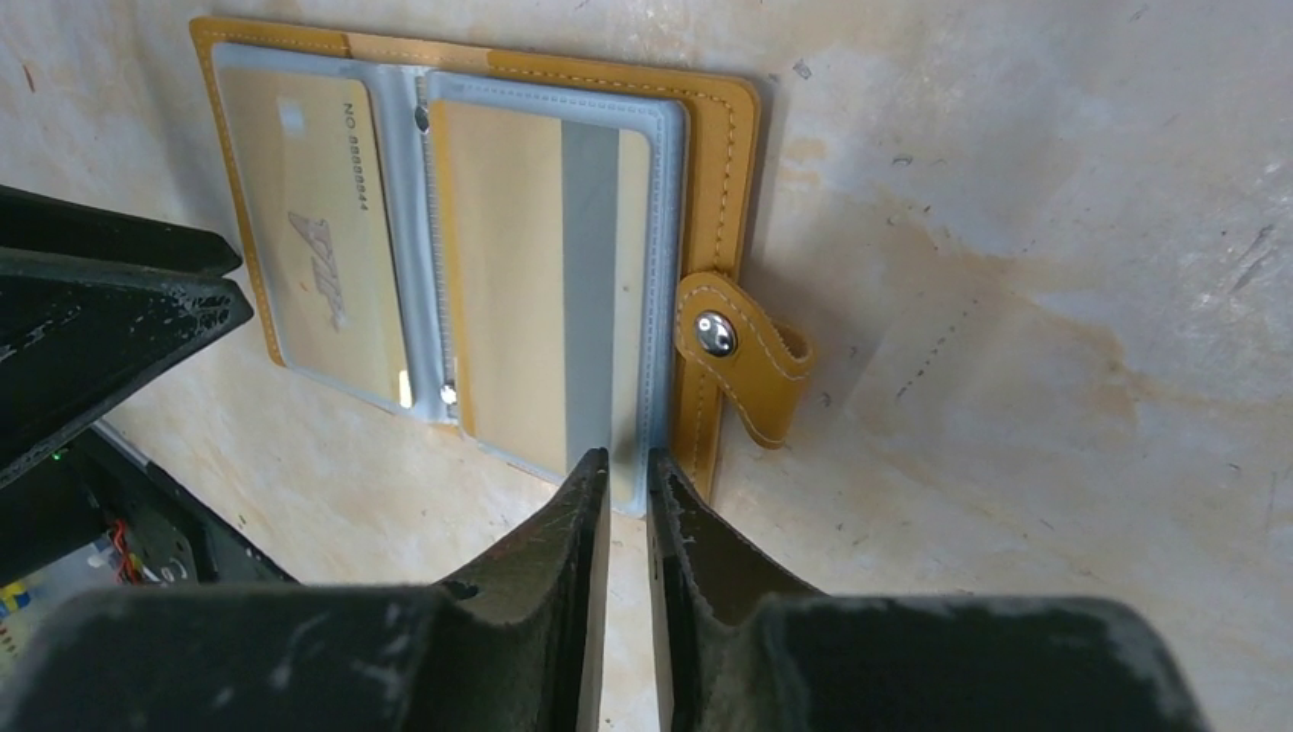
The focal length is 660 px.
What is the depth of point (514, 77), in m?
0.133
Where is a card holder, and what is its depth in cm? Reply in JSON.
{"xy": [450, 296], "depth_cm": 16.0}
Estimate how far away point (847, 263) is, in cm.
11.9
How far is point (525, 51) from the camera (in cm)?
13.3
